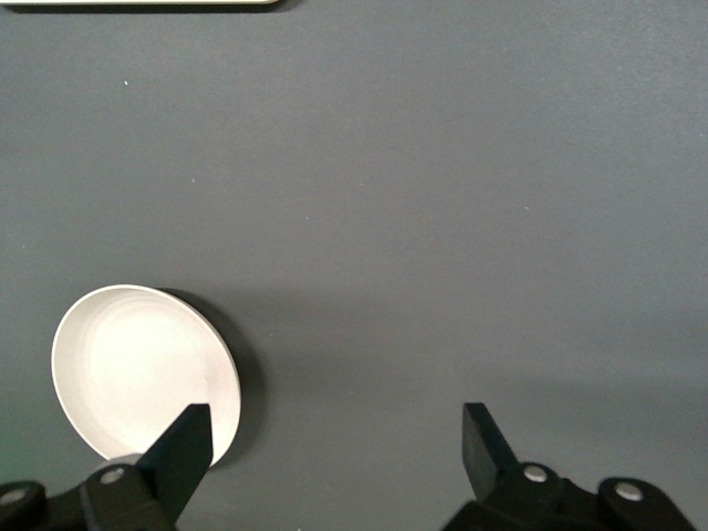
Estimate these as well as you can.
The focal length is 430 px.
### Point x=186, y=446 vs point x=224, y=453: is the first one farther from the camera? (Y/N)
N

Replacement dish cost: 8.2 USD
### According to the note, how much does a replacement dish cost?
A replacement dish costs 8.2 USD.

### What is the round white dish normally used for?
It is normally used for holding or serving food.

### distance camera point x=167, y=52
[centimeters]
About 36 centimeters

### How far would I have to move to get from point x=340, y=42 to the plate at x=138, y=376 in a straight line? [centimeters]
About 37 centimeters

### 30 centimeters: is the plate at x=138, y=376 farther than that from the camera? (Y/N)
Y

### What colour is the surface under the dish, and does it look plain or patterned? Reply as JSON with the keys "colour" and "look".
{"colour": "grey", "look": "plain"}

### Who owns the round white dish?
Can't tell from the photo.

